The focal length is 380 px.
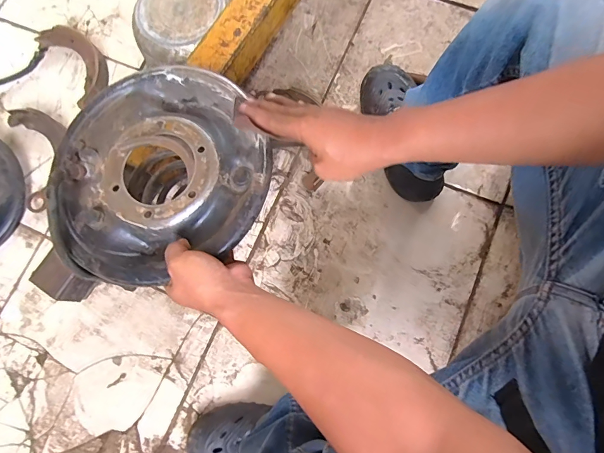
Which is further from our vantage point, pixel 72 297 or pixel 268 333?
pixel 72 297

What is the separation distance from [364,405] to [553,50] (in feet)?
1.138

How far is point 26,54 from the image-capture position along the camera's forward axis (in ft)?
2.760

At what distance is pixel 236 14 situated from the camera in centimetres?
65.6

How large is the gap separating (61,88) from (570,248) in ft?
3.128

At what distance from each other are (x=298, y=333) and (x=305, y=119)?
0.645ft

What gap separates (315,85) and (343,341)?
2.097 ft

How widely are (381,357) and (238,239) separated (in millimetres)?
198

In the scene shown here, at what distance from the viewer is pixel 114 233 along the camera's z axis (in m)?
0.444

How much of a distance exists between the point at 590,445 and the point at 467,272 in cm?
42.5

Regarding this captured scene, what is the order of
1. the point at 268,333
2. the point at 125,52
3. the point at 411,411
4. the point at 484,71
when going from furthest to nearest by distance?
the point at 125,52 → the point at 484,71 → the point at 268,333 → the point at 411,411

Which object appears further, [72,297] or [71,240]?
[72,297]

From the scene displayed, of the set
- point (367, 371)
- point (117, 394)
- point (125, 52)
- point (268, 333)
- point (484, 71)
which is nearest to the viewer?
point (367, 371)

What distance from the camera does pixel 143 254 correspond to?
45.1 centimetres

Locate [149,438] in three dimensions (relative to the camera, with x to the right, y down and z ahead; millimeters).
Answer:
(-269, 374, 672)

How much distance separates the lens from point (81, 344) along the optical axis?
0.708 metres

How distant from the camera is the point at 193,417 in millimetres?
675

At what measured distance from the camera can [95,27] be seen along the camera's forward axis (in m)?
0.852

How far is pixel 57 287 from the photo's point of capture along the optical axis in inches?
22.86

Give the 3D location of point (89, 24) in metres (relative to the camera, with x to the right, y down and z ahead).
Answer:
(-0.478, -0.453, 0.855)

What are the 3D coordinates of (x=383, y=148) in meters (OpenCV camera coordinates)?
(0.074, -0.070, 0.344)

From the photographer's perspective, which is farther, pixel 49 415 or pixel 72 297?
pixel 49 415

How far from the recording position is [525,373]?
1.062 ft
